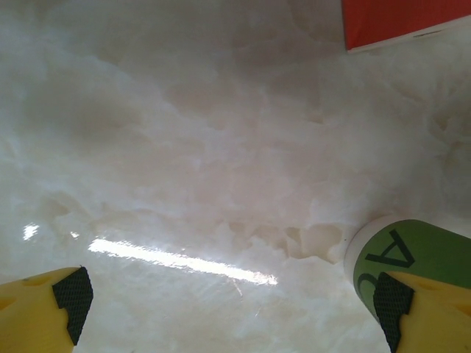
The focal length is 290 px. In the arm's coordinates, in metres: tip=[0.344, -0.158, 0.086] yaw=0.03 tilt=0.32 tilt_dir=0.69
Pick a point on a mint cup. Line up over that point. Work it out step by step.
Mint cup: pixel (391, 243)
Spot straight below the gripper: (200, 207)
Gap right in the image ≈ 0.106 m
Gap up in the image ≈ -0.020 m
Image right, in the arm's axes = (cos(yaw), sin(yaw)) = (cos(0.03), sin(0.03)) = (1.000, 0.030)
Image up, in the arm's axes = (-sin(yaw), cos(yaw)) = (-0.030, 1.000)
Move = gap right × image right + gap up × image up = 0.106 × (1.000, 0.030) + (-0.020) × (-0.030, 1.000) = (0.107, -0.017) m
Target = tip + move = (0.344, -0.158) + (0.107, -0.017) = (0.451, -0.175) m
Length of the move = √(0.107² + (-0.017)²) = 0.108 m
Lined up before moving (within 0.02 m)? 0.108 ≥ 0.02, so no
